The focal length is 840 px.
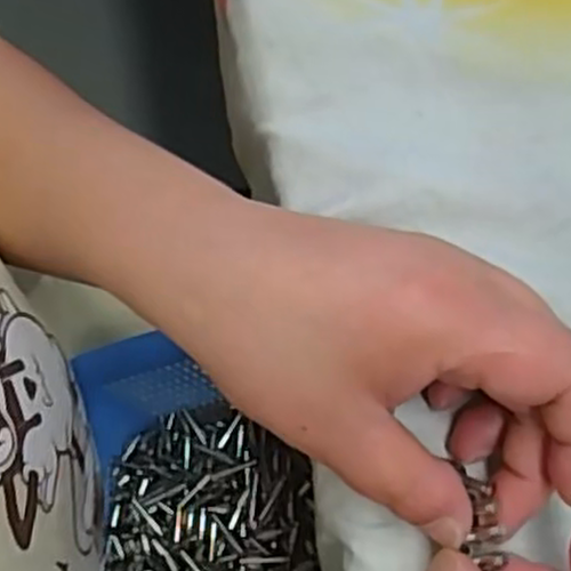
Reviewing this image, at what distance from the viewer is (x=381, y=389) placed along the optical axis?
0.218 m

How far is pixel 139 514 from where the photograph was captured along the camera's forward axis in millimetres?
421

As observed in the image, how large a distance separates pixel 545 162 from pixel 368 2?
0.089 meters

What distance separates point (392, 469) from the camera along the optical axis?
22.5 cm

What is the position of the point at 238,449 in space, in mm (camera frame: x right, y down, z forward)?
(-22, 80, 420)

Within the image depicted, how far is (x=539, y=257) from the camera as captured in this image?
0.892ft

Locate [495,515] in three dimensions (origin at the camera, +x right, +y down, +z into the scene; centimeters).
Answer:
(6.0, 6.5, 23.5)

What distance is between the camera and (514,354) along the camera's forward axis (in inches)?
8.01

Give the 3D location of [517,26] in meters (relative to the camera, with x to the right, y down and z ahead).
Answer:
(0.086, -0.095, 0.296)

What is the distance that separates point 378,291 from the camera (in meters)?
0.211

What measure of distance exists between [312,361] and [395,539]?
71mm

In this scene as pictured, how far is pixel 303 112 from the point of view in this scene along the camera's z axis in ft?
0.971

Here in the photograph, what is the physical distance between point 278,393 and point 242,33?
155 millimetres

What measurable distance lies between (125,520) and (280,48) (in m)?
0.243

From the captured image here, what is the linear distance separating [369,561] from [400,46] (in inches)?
6.88

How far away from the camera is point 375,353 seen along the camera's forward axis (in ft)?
0.692

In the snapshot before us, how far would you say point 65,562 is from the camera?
0.903ft
